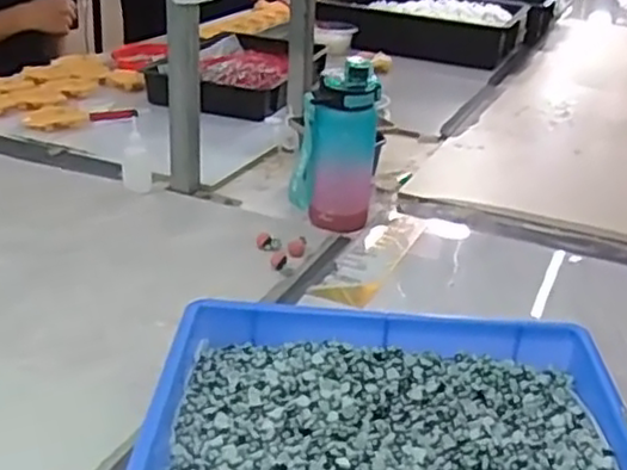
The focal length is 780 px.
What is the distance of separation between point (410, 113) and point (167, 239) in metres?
0.810

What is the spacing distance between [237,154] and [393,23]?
0.844m

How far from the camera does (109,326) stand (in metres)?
0.794

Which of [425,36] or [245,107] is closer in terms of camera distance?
[245,107]

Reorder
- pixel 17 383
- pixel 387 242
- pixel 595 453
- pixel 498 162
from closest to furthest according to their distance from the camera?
pixel 595 453, pixel 17 383, pixel 387 242, pixel 498 162

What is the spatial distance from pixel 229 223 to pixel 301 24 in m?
0.406

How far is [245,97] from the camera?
1358 mm

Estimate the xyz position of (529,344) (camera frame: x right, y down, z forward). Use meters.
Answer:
(0.202, 0.102, 0.723)

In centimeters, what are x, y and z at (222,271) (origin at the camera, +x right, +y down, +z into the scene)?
(-10.4, 4.2, 89.7)

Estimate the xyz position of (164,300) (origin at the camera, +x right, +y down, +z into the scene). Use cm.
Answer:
(-15.8, 6.9, 83.3)

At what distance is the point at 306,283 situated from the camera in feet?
2.944

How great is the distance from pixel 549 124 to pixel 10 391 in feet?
3.777

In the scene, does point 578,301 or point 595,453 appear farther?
point 578,301

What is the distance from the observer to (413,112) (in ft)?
5.323

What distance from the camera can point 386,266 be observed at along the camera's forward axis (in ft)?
3.059

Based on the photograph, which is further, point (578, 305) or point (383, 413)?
point (578, 305)

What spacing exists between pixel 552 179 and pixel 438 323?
2.200ft

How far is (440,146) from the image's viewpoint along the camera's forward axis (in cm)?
135.5

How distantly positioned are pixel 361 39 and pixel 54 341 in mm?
1352

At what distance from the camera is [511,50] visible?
1.992 metres

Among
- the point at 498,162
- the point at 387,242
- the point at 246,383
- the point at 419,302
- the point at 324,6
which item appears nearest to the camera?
the point at 246,383

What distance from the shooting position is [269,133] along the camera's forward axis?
1308mm

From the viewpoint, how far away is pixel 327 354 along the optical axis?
0.710m
